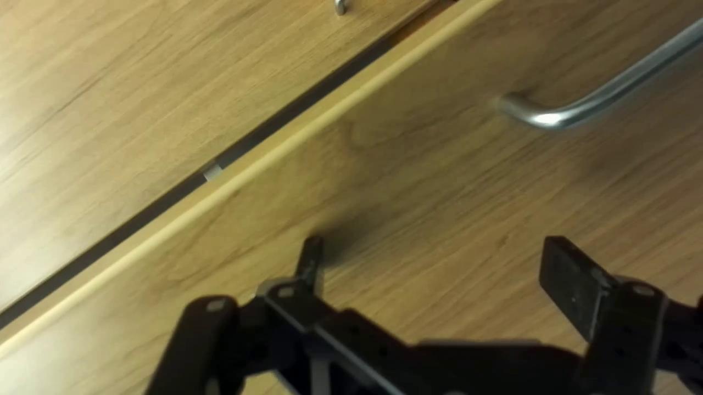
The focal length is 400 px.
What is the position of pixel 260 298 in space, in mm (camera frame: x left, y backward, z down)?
(27, -118, 29)

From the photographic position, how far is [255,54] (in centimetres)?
34.2

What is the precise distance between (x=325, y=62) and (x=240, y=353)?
0.28 m

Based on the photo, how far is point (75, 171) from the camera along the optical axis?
0.36 meters

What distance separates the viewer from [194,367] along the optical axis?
0.09m

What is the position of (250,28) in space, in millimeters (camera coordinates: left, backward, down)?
(86, -341, -144)

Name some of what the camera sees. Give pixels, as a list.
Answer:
- wood panel (417, 181)

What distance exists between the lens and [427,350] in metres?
0.09

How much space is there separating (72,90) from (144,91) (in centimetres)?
6.4

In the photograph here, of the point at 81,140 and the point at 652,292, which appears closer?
the point at 652,292

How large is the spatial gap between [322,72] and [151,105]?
153 millimetres

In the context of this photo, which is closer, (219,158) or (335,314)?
(335,314)

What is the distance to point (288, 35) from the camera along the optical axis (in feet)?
1.11

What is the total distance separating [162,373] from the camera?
85 millimetres

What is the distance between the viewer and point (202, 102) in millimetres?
348

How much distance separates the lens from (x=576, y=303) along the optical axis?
13.4 centimetres

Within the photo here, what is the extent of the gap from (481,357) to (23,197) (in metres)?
0.43

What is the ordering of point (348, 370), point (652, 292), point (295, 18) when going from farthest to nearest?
point (295, 18) > point (652, 292) > point (348, 370)
